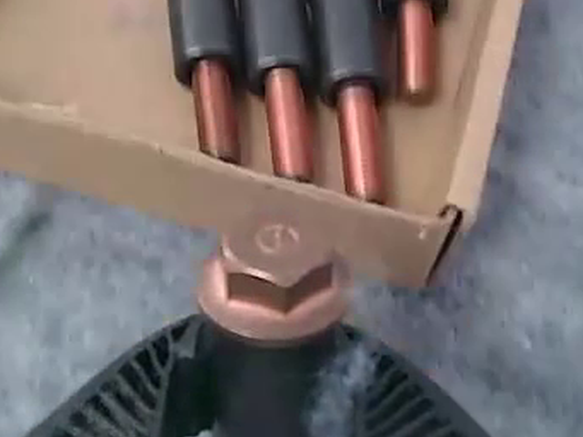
- I'd like the distance from the camera to the point at (457, 224).
1) 5.5 cm
2) 24.9 cm
3) 9.1 cm
4) 15.0 cm
- 4
- What is the depth value of the point at (217, 287)?
1) 4.5 cm
2) 7.1 cm
3) 11.1 cm
4) 2.9 cm
- 3
- In this picture, how far from the camera is the point at (313, 362)?
1) 2.9 cm
2) 11.1 cm
3) 21.8 cm
4) 5.7 cm
- 2
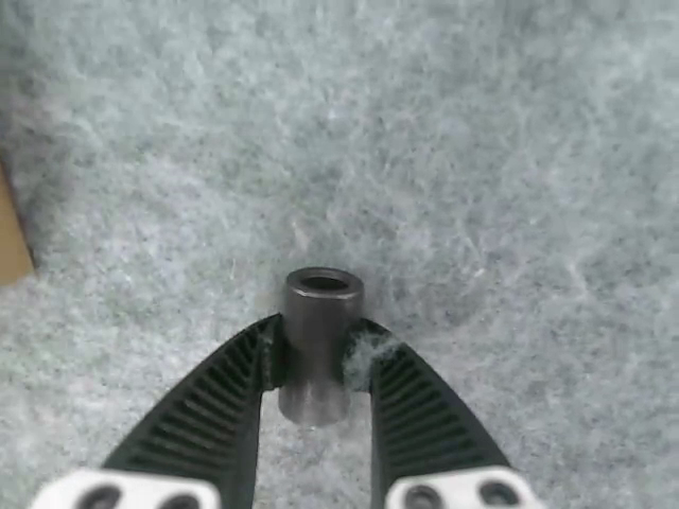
- I'd like the distance from the camera to the point at (342, 493).
1) 28.9 cm
2) 6.7 cm
3) 13.9 cm
- 3
- What is the depth value of the point at (196, 264)?
1) 12.7 cm
2) 24.4 cm
- 1
- In this picture, how far from the camera is the point at (543, 414)?
1) 13.2 cm
2) 28.1 cm
3) 59.7 cm
- 1
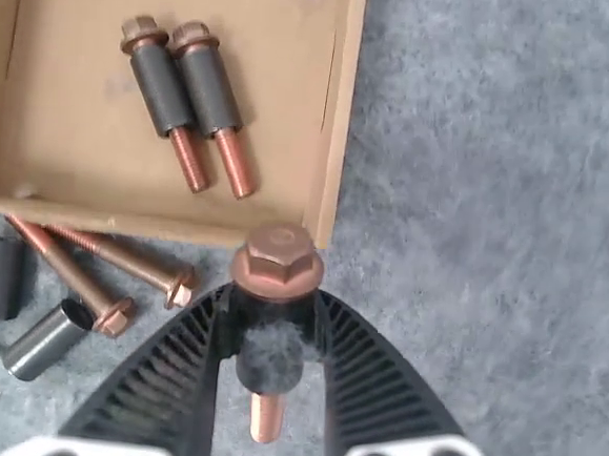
- I'd like the distance from the camera to the point at (5, 338).
1) 36.1 cm
2) 22.2 cm
- 2
- What is the depth value of the point at (470, 219)?
1) 21.8 cm
2) 40.2 cm
3) 74.2 cm
- 1
- In this picture, how far from the camera is the point at (413, 90)?
1) 15.0 cm
2) 22.4 cm
3) 6.7 cm
4) 10.0 cm
- 2
